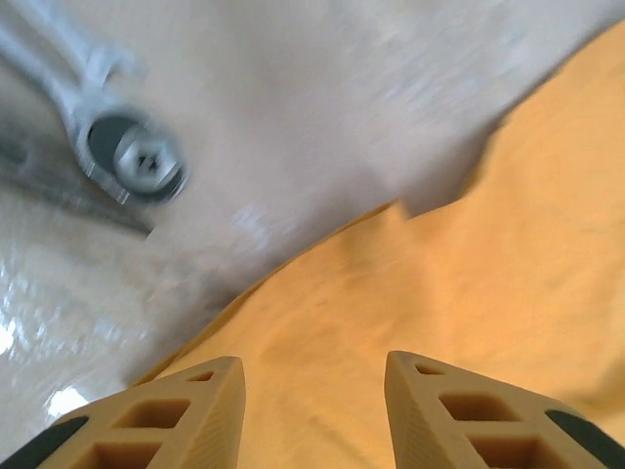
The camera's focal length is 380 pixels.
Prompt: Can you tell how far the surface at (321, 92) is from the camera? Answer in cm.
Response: 16.5 centimetres or so.

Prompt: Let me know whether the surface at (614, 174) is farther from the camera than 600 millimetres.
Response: no

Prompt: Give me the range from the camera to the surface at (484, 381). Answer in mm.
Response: Around 74 millimetres.

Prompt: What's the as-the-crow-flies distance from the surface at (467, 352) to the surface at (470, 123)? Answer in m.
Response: Looks like 0.123 metres.

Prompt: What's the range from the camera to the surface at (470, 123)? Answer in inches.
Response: Estimated at 7.9 inches.

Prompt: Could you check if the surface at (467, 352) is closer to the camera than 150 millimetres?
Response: no

